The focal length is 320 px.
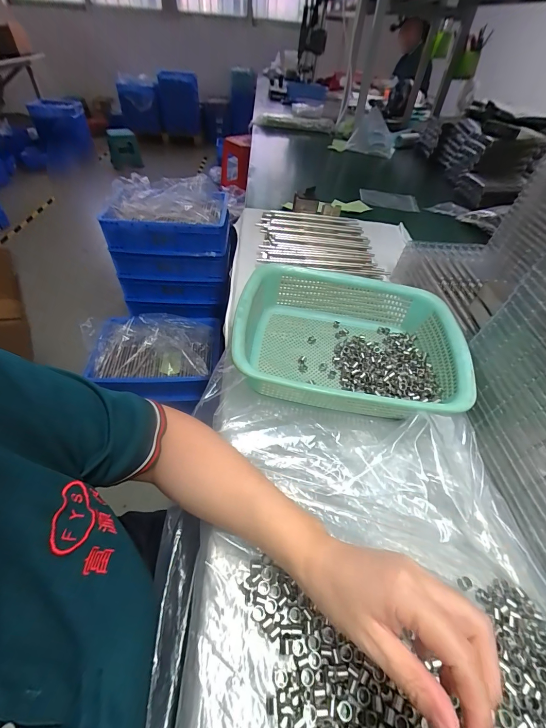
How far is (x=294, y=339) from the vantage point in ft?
1.623

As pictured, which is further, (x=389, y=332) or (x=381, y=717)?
(x=389, y=332)

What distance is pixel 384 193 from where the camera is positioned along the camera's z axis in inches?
40.60

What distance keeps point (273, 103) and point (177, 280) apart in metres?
1.713

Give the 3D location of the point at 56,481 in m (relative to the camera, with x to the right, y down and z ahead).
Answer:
(-0.148, 0.080, 0.216)

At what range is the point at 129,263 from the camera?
1.122 meters

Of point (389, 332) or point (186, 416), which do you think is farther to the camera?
point (389, 332)

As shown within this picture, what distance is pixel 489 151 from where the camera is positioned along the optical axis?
1007mm

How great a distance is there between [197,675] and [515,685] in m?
0.251

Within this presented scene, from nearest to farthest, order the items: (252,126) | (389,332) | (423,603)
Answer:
1. (423,603)
2. (389,332)
3. (252,126)

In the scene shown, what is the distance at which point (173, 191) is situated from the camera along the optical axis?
1112 millimetres

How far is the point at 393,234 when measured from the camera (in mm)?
839

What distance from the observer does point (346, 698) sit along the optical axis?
0.235m

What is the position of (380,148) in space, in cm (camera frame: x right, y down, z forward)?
(46.4, -92.8, 136.1)

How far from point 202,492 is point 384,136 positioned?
1.612m

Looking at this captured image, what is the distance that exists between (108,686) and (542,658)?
33.1 centimetres

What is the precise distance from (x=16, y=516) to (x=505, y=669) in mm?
382

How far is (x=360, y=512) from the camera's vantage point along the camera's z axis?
12.88 inches

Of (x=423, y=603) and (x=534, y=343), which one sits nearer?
(x=423, y=603)

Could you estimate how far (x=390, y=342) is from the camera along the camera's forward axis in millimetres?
501

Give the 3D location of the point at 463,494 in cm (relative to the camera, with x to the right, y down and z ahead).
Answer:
(19.5, 13.3, 32.5)

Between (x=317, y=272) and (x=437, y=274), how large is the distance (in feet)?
0.760

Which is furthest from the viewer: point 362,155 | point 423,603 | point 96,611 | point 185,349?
point 362,155
